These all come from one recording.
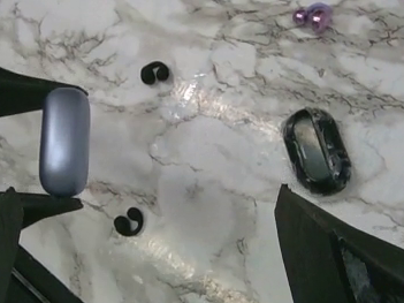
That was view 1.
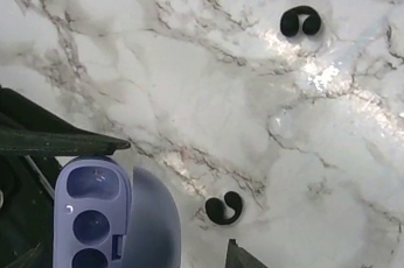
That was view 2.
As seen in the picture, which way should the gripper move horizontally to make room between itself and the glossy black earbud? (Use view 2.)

left

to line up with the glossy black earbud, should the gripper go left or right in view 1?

left

